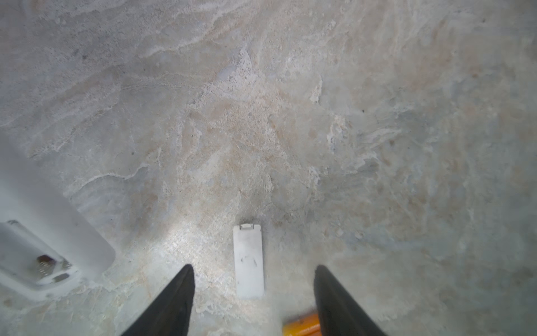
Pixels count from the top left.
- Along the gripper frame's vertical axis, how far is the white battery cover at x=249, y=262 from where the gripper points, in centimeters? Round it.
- down by 5 cm
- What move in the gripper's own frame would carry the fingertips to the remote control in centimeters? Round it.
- left by 12 cm, up by 0 cm and forward by 1 cm
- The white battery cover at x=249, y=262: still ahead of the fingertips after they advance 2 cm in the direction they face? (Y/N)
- Y
